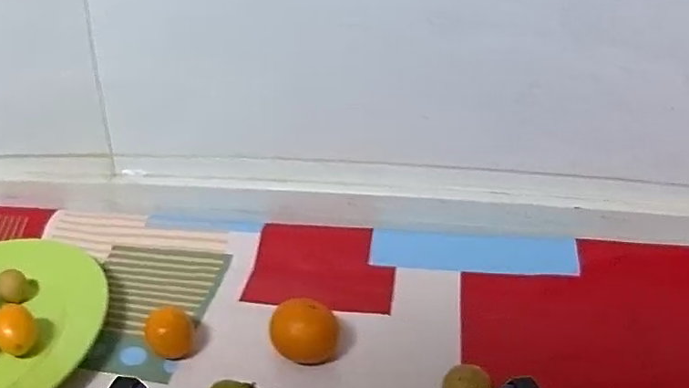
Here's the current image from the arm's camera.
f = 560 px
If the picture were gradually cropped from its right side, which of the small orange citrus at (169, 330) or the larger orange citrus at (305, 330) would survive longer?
the small orange citrus

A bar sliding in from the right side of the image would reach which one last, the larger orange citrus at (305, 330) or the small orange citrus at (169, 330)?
the small orange citrus

